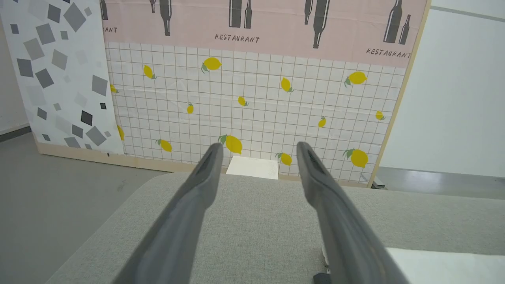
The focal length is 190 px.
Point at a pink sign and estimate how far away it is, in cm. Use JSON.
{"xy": [356, 30], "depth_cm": 71.6}
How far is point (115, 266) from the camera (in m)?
0.23
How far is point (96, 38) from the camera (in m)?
0.80
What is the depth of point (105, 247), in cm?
25.3
